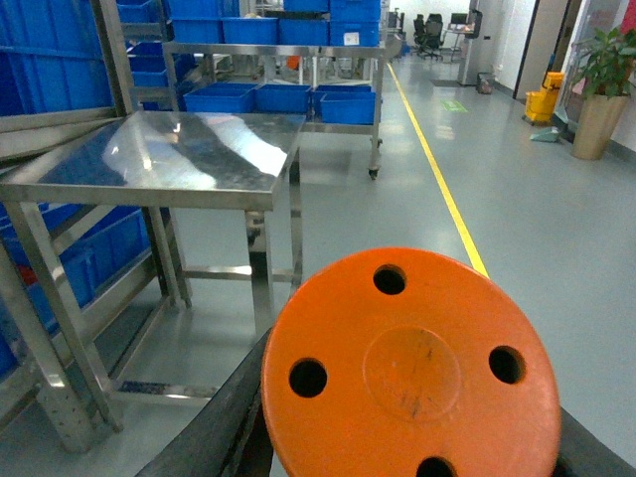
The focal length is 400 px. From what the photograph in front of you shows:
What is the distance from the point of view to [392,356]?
0.213ft

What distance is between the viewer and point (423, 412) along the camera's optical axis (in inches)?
2.47

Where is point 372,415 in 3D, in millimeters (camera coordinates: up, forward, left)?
(-26, 63, -8)

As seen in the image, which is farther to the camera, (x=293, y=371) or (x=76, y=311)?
(x=76, y=311)

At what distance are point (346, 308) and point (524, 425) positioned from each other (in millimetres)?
33

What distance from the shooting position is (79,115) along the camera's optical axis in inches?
42.38

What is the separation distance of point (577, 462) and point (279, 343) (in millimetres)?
51

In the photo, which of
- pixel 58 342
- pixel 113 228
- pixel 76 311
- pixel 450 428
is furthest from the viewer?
pixel 113 228

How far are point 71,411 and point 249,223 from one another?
28.78 inches

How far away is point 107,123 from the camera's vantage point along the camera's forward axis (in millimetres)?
1148

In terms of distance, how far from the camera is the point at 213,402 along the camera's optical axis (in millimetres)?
76

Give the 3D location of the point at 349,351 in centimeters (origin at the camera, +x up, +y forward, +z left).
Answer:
(-1.7, 6.5, -0.4)

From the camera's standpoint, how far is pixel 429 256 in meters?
0.070

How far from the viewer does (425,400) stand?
0.207 feet

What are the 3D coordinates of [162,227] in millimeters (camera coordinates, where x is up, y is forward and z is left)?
(77, 1440, 585)

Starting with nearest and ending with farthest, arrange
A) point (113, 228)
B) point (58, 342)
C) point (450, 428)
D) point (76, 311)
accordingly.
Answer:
1. point (450, 428)
2. point (76, 311)
3. point (58, 342)
4. point (113, 228)

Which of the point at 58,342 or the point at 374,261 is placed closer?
the point at 374,261

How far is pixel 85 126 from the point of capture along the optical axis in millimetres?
1056

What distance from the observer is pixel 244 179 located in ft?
2.594

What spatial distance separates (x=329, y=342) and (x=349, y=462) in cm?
1.8

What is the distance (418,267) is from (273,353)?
1.12 inches

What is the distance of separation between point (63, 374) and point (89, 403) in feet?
1.041
